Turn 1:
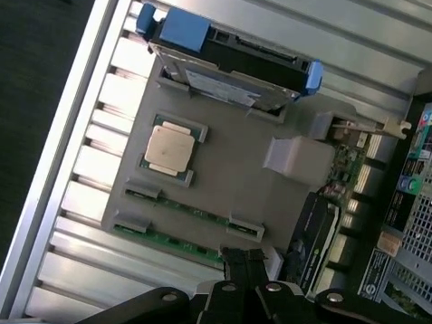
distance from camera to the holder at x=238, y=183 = 37.2 cm
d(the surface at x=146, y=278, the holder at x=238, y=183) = 14.2 cm
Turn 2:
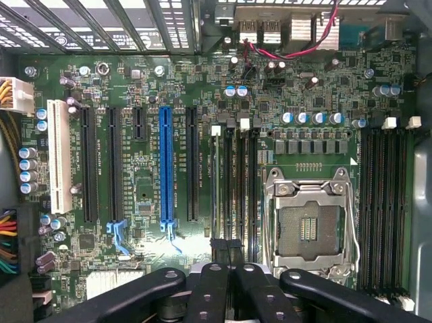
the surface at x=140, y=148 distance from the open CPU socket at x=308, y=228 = 15.3 cm
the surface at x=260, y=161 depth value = 21.8 cm
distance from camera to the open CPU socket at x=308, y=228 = 22.0 cm
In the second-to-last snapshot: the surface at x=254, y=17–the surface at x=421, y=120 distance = 20.3 cm
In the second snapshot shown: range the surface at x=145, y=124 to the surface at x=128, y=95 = 2.8 cm
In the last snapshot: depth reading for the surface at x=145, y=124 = 20.9 cm
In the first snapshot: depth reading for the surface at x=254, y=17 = 37.1 cm
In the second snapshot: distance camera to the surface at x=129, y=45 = 19.4 cm
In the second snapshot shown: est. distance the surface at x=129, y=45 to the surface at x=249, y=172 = 13.2 cm
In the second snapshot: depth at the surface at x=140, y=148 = 21.3 cm
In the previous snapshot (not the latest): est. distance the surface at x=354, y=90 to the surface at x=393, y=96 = 4.4 cm
